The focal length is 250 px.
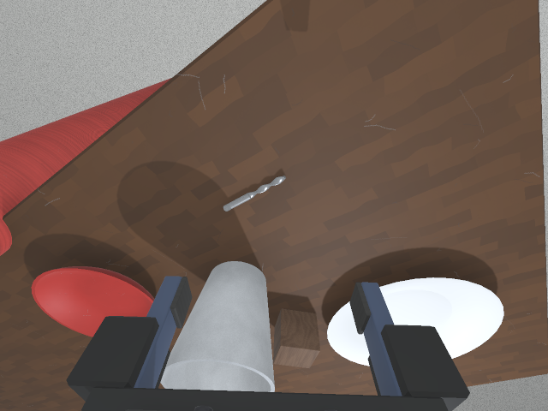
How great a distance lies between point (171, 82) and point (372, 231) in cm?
18.9

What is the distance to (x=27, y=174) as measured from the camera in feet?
0.82

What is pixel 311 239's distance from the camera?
0.730 feet

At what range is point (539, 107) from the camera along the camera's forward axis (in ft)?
0.50

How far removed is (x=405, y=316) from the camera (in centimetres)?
27.7

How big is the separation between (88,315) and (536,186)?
0.45 meters

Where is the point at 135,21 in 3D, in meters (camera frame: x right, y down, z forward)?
(-0.495, -0.658, 0.886)

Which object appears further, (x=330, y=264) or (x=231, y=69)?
(x=330, y=264)

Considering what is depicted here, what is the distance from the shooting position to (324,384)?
397mm

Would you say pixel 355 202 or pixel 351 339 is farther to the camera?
pixel 351 339

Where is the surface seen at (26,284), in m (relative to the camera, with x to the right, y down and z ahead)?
(-0.277, 0.089, 0.277)

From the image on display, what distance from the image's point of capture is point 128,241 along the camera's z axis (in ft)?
0.77

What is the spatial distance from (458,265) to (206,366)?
0.25 metres

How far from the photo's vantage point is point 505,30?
133 mm

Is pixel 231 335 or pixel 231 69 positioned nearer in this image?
pixel 231 69

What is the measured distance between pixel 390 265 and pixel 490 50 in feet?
0.57

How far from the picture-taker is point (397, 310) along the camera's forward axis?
10.66 inches
